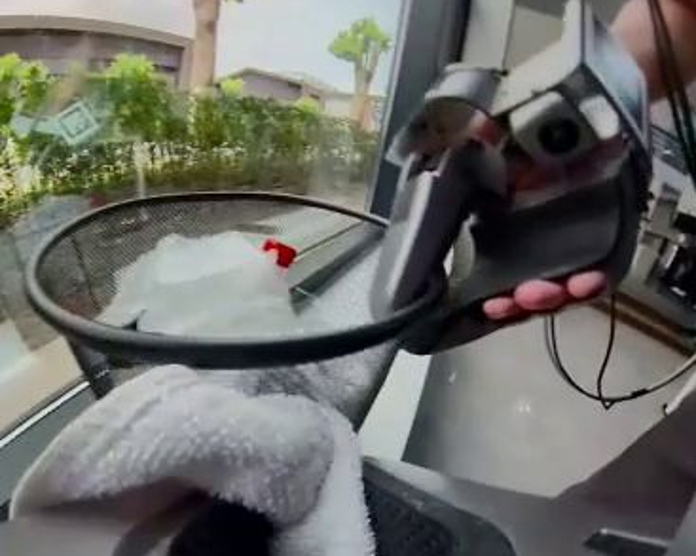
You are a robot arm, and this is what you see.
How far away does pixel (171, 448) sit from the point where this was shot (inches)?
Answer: 2 in.
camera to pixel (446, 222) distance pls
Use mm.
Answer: 132 mm.
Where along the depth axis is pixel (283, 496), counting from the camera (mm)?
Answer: 68 mm.
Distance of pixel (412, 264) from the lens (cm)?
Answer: 13 cm.
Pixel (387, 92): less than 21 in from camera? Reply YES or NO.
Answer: NO.
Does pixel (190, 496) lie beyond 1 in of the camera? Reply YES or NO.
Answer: YES.
